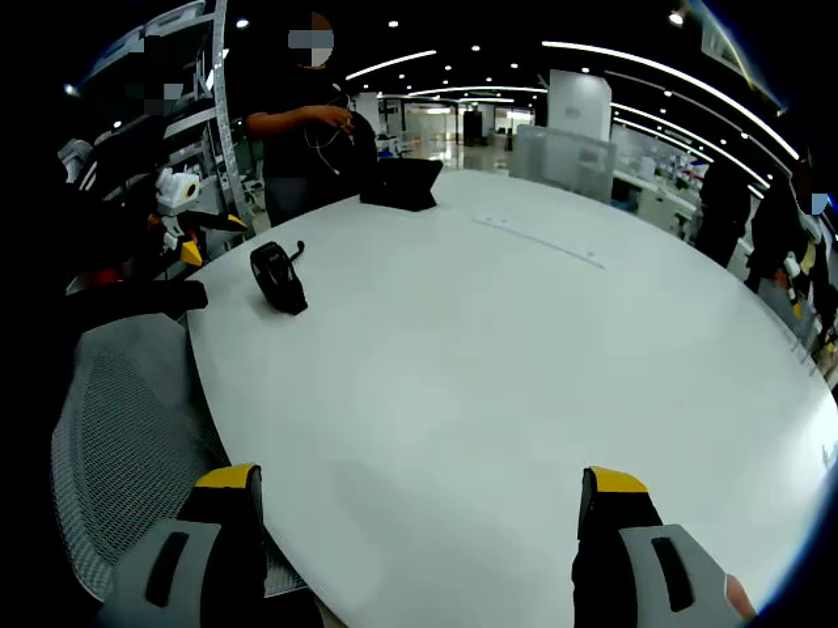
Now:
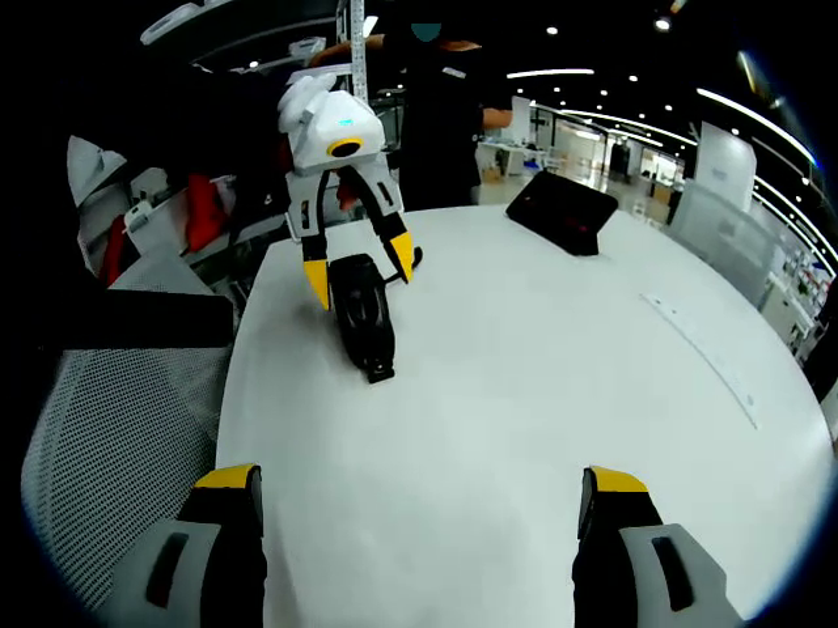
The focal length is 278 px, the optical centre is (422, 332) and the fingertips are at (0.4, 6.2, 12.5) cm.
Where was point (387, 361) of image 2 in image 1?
[300, 299]
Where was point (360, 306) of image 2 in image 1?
[277, 267]
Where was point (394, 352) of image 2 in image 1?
[303, 298]
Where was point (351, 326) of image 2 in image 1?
[273, 282]
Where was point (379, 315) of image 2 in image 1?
[289, 275]
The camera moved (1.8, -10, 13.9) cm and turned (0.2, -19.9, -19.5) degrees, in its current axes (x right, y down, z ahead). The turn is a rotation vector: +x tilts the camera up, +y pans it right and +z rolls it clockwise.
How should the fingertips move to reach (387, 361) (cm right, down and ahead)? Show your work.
Match in image 1: (300, 299)
Lens distortion: too large to triangulate
Depth by eye: about 24.1 cm
Right of the camera = (x - centre x) * depth / focal length = (387 - 422) * 24.1 / 278 = -3.0 cm
Down from the camera = (y - centre y) * depth / focal length = (361 - 332) * 24.1 / 278 = 2.5 cm
From the fingertips = (right, down, depth) - fingertips = (-3.0, 2.5, 24.1) - (0.4, 6.2, 12.5) = (-3.4, -3.7, 11.6) cm
Between the fingers? no
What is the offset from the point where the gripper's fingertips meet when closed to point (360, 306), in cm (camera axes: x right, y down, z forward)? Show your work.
Match in image 1: (277, 267)
Lens distortion: too large to triangulate
Depth by eye: about 23.0 cm
Right of the camera = (x - centre x) * depth / focal length = (360 - 422) * 23.0 / 278 = -5.1 cm
Down from the camera = (y - centre y) * depth / focal length = (306 - 332) * 23.0 / 278 = -2.2 cm
From the fingertips = (right, down, depth) - fingertips = (-5.1, -2.2, 23.0) - (0.4, 6.2, 12.5) = (-5.5, -8.4, 10.5) cm
Between the fingers? no
